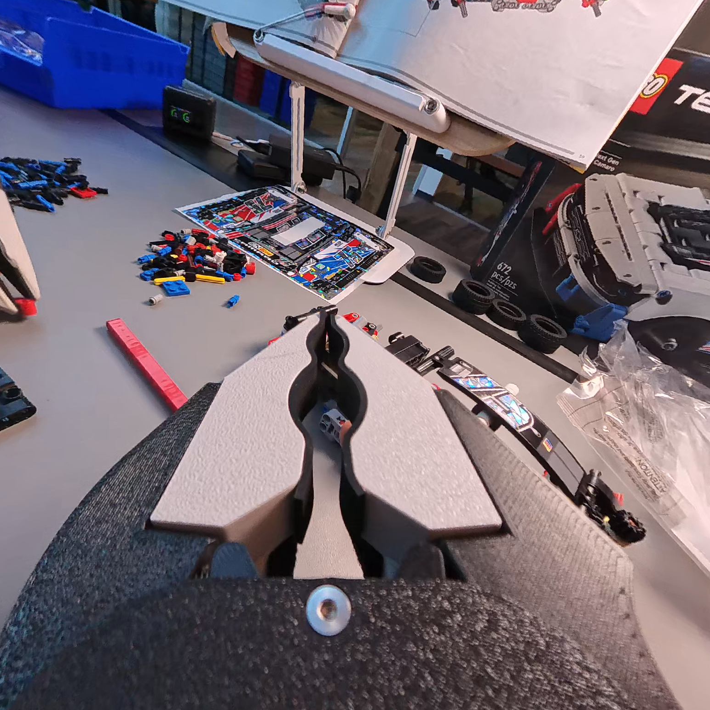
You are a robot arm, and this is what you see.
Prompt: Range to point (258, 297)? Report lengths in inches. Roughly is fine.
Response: Relative to the camera, point (258, 297) sits at a depth of 12 in.

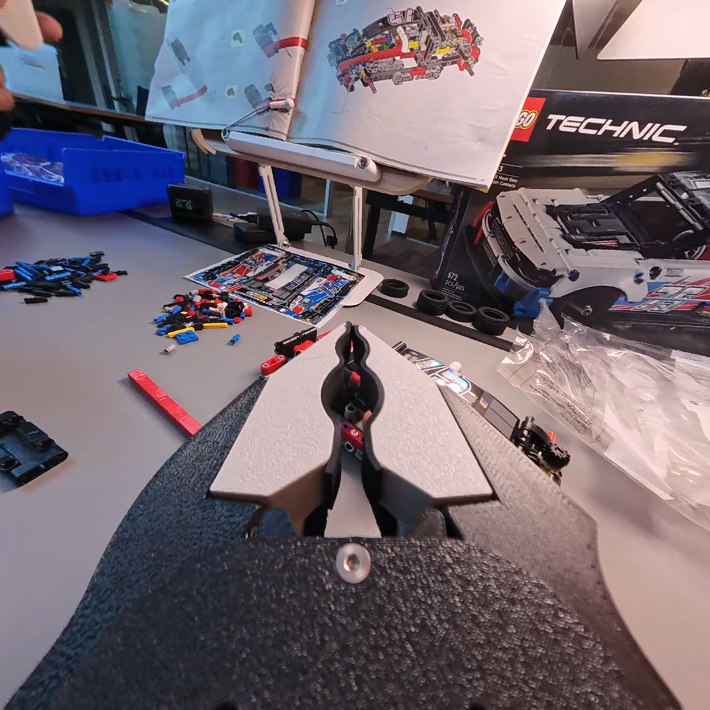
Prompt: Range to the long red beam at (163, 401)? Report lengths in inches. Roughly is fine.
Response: Relative to the camera, the long red beam at (163, 401) sits at a depth of 8 in.

